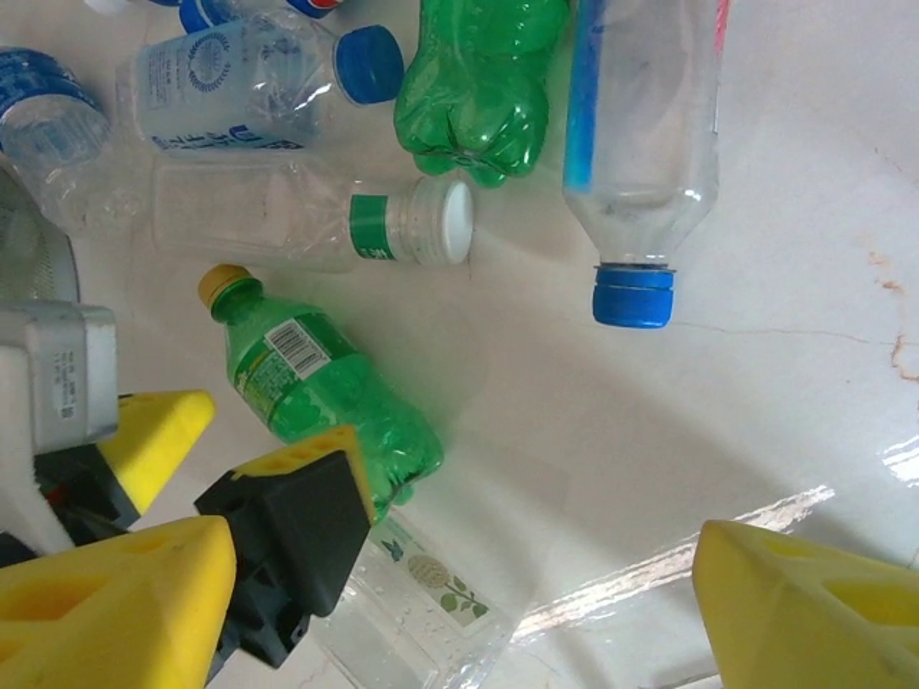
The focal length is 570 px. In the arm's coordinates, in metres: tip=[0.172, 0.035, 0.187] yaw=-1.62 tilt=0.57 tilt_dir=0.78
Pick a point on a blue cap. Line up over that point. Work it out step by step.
Blue cap: at (633, 294)
Going straight down, the gripper lands at: (630, 385)
Error right in the picture ≈ 0.006 m
Error up in the picture ≈ 0.041 m
Picture right, in the arm's axes = (cos(yaw), sin(yaw)) = (cos(-1.62), sin(-1.62)) = (-0.049, -0.999)
Picture up, in the arm's axes = (-sin(yaw), cos(yaw)) = (0.999, -0.049)
Move = error right · picture right + error up · picture up = 0.006 · (-0.049, -0.999) + 0.041 · (0.999, -0.049) = (0.041, -0.008) m
New position = tip + move = (0.172, 0.035) + (0.041, -0.008) = (0.213, 0.027) m
Distance to move = √(0.041² + (-0.008)²) = 0.042 m
Lined up already (within 0.02 m)? 0.042 ≥ 0.02, so no
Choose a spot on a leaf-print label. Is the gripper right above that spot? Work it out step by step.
Leaf-print label: at (461, 603)
Going straight down, the gripper lands at: (630, 385)
Error right in the picture ≈ -0.064 m
Error up in the picture ≈ -0.097 m
Picture right, in the arm's axes = (cos(yaw), sin(yaw)) = (cos(-1.62), sin(-1.62)) = (-0.049, -0.999)
Picture up, in the arm's axes = (-sin(yaw), cos(yaw)) = (0.999, -0.049)
Move = error right · picture right + error up · picture up = -0.064 · (-0.049, -0.999) + (-0.097) · (0.999, -0.049) = (-0.094, 0.069) m
New position = tip + move = (0.172, 0.035) + (-0.094, 0.069) = (0.078, 0.104) m
Distance to move = √((-0.094)² + 0.069²) = 0.117 m
Lined up (within 0.02 m)? 0.117 ≥ 0.02, so no
